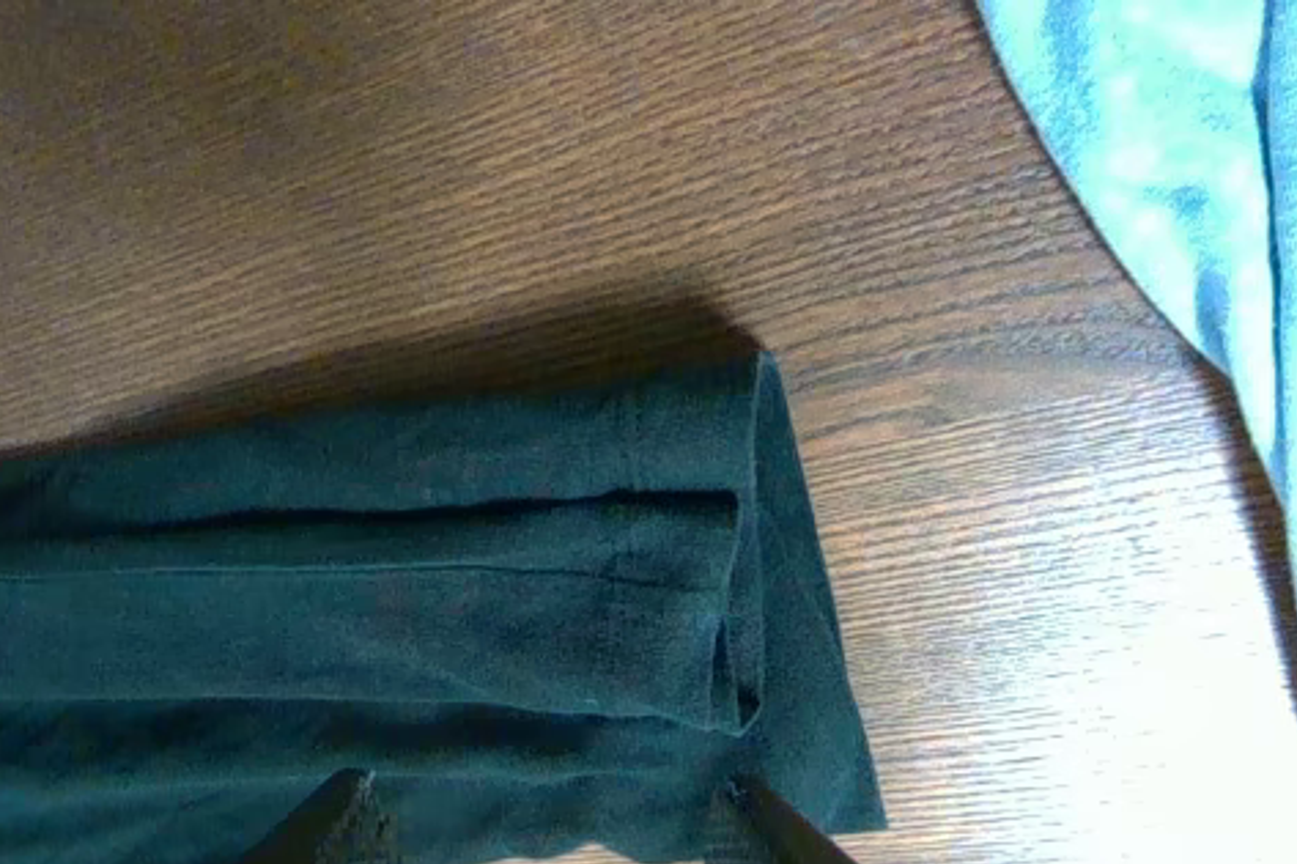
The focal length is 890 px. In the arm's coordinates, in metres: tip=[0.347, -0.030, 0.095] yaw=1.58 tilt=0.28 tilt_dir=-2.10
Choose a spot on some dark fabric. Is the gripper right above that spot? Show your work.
Dark fabric: pixel (37, 667)
Spot straight below the gripper: (649, 547)
Offset right in the image ≈ -0.162 m
Offset up in the image ≈ -0.052 m
Image right, in the arm's axes = (cos(yaw), sin(yaw)) = (cos(1.58), sin(1.58)) = (-0.009, 1.000)
Image up, in the arm's axes = (-sin(yaw), cos(yaw)) = (-1.000, -0.009)
Move = offset right × image right + offset up × image up = -0.162 × (-0.009, 1.000) + (-0.052) × (-1.000, -0.009) = (0.053, -0.162) m
Goal = tip + move = (0.347, -0.030) + (0.053, -0.162) = (0.400, -0.192) m
Distance to move = √(0.053² + (-0.162)²) = 0.170 m
Lined up (within 0.02 m)? 0.170 ≥ 0.02, so no
